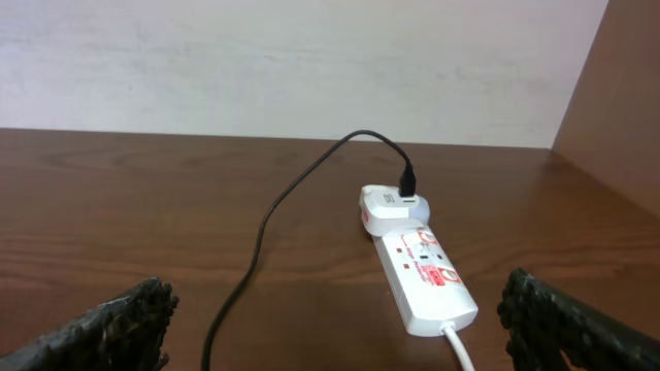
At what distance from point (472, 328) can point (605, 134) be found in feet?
1.669

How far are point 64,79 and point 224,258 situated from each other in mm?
433

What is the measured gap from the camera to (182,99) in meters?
0.561

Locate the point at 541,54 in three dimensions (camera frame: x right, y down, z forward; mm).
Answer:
(389, -235, 600)

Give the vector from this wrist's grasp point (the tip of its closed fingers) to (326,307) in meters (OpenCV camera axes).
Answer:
(0.000, 0.077, 0.206)

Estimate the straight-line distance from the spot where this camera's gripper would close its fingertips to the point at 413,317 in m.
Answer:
0.208

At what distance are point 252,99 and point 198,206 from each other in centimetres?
23.8

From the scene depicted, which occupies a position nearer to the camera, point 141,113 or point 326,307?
point 326,307

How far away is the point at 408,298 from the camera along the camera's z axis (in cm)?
28.7

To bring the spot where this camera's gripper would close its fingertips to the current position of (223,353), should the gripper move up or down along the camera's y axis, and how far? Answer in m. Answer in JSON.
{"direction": "down", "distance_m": 0.096}

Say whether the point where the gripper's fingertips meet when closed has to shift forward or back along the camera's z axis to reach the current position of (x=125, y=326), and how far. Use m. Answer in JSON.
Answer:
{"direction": "back", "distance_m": 0.020}

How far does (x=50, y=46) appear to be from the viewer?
19.73 inches

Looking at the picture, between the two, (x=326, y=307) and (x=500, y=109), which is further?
(x=500, y=109)

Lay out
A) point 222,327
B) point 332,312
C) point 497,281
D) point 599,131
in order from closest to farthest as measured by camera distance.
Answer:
point 222,327
point 332,312
point 497,281
point 599,131

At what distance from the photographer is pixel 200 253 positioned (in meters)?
0.347

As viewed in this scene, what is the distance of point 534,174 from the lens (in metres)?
0.583

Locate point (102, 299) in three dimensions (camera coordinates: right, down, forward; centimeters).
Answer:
(-19.4, 10.0, 28.7)

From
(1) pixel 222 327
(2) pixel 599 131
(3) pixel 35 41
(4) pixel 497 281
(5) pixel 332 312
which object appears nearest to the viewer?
(1) pixel 222 327

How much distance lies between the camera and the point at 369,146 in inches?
24.43

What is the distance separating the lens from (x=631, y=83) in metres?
0.541

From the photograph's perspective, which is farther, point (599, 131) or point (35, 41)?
point (599, 131)

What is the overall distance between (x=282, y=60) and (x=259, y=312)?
1.345ft

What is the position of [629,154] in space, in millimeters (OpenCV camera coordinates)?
(494, -49, 541)

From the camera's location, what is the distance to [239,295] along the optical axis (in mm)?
304

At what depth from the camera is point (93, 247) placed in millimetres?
338

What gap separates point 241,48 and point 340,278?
39.9 cm

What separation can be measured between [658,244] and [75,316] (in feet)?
2.154
